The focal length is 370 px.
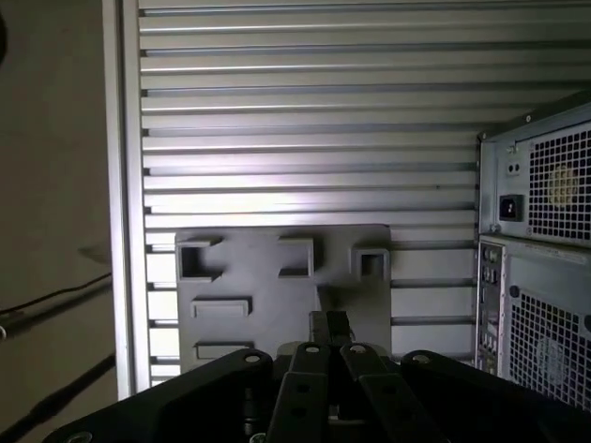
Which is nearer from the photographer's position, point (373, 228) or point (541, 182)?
point (541, 182)

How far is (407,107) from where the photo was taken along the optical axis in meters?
0.367

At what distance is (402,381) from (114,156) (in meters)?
0.371

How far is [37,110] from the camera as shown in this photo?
1.169 meters

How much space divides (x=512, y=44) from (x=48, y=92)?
1298 millimetres

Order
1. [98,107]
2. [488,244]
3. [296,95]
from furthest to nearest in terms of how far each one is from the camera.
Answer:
1. [98,107]
2. [296,95]
3. [488,244]

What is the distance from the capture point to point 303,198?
1.233 ft

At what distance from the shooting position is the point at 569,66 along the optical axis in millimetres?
359

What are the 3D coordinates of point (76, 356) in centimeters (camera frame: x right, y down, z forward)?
(-71.5, 44.1, 119.7)

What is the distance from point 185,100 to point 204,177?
0.080m

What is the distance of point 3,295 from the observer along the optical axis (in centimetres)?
119.9

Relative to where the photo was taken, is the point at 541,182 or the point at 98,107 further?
the point at 98,107

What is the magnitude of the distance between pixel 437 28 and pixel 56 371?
1.419 meters

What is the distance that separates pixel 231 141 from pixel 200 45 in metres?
0.101

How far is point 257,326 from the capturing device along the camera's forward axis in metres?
0.376

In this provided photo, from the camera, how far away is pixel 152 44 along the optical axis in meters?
0.373

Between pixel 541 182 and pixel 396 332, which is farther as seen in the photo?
pixel 396 332

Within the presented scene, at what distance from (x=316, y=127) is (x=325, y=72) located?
5.5 cm

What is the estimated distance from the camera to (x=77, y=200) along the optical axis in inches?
46.34

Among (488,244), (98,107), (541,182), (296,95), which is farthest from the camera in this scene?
(98,107)

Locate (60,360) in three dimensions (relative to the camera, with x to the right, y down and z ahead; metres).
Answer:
(-0.768, 0.454, 1.199)

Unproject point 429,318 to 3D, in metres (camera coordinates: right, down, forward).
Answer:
(0.138, 0.101, 0.380)

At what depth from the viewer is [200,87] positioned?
37.4cm
